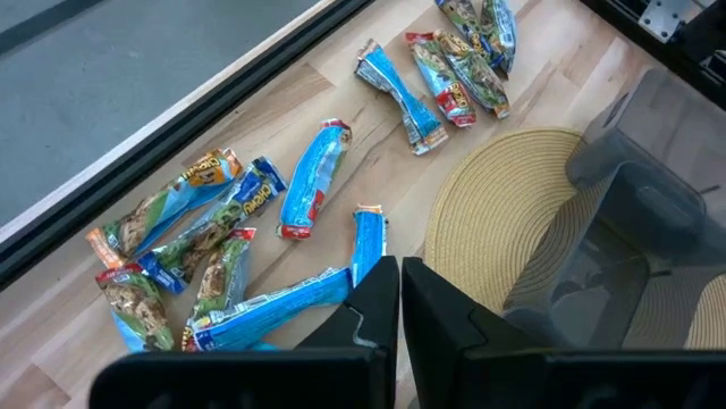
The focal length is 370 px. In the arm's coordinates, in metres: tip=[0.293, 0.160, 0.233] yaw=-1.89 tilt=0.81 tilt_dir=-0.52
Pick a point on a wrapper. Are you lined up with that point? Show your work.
Wrapper: pixel (427, 135)
Going straight down, the gripper lands at: (324, 341)
Offset right in the image ~ 0.096 m
Offset up in the image ~ 0.202 m
Image right, in the arm's axes = (cos(yaw), sin(yaw)) = (cos(-1.89), sin(-1.89)) = (-0.314, -0.949)
Image up, in the arm's axes = (-sin(yaw), cos(yaw)) = (0.949, -0.314)
Move = offset right * image right + offset up * image up = 0.096 * (-0.314, -0.949) + 0.202 * (0.949, -0.314) = (0.162, -0.155) m
Target = tip + move = (0.293, 0.160) + (0.162, -0.155) = (0.455, 0.005) m
Length of the move = sqrt(0.162**2 + (-0.155)**2) = 0.224 m
Lined up (within 0.02 m)? 0.224 >= 0.02, so no
